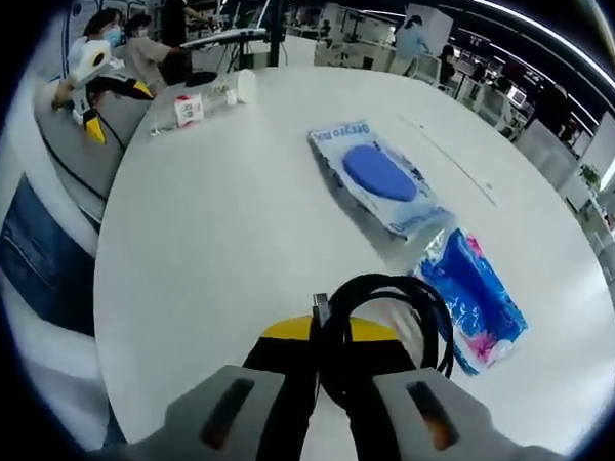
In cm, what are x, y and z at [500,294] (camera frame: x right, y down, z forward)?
(17.5, 6.3, 13.3)

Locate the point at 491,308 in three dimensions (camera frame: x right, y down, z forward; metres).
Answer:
(0.165, 0.076, 0.134)

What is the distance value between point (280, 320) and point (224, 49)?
1981mm

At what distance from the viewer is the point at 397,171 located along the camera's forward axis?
0.249 metres

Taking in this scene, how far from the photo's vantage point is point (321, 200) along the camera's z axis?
0.230m

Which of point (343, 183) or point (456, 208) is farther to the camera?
point (456, 208)

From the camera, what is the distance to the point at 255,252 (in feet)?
0.614

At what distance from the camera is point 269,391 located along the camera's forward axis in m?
0.054

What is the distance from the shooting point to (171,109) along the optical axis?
26.8 cm

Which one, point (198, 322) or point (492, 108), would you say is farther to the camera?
point (492, 108)

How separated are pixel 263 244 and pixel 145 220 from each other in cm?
14.7

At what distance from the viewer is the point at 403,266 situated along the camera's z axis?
0.189 meters

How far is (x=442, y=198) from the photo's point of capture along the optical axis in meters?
0.253

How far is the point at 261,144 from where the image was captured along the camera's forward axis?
0.934 feet

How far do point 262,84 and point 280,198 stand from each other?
41.8 cm

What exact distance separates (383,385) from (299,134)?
0.323m
